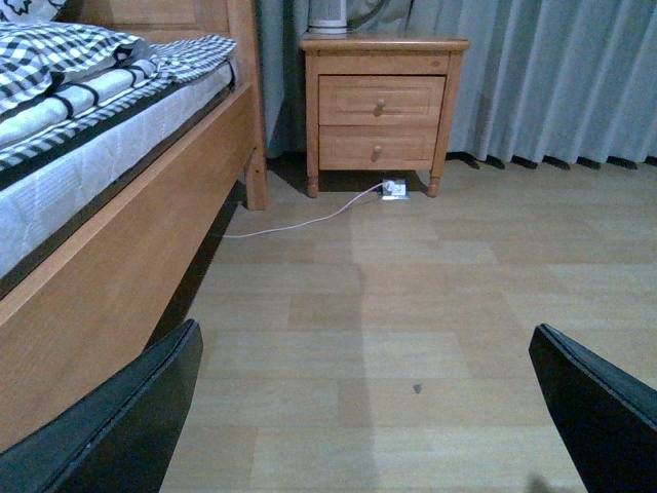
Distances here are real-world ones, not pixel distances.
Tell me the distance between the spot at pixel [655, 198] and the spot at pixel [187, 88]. 153.0 centimeters.
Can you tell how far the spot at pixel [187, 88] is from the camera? 68.9 centimeters.
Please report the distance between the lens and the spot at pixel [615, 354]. 76.2 centimeters.
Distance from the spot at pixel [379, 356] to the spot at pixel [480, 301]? 29.6 centimeters.
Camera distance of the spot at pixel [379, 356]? 77.6 centimeters.
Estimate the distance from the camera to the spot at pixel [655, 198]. 138.8 centimeters.
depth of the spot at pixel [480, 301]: 91.7 centimeters.
